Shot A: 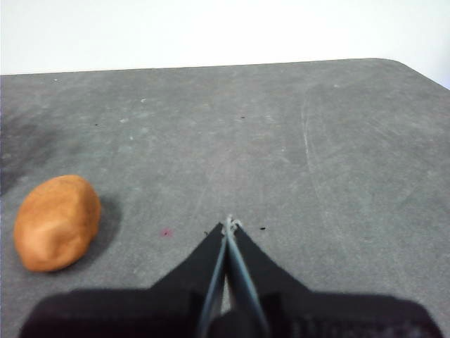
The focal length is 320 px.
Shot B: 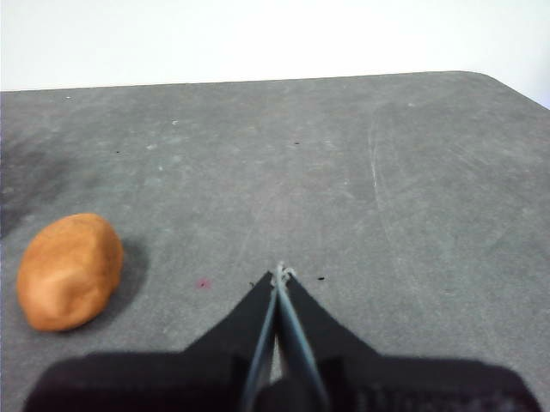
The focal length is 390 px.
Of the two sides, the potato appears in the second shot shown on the left.
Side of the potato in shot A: left.
